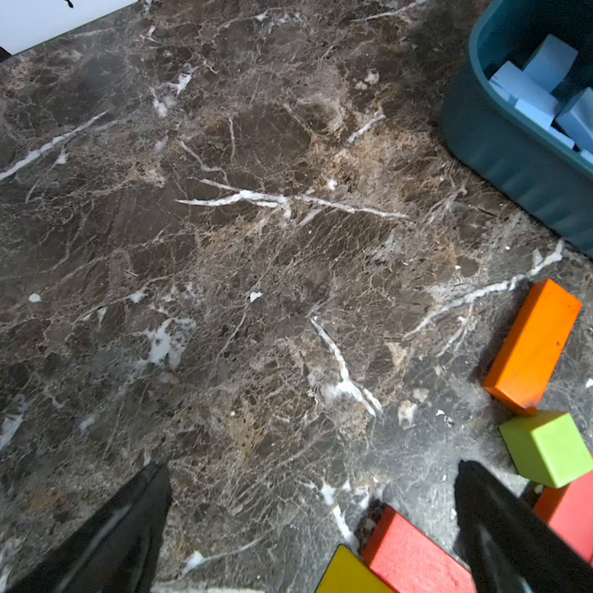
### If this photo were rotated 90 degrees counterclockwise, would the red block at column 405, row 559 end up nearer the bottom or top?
top

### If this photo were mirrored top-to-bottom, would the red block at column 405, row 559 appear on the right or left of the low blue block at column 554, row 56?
left

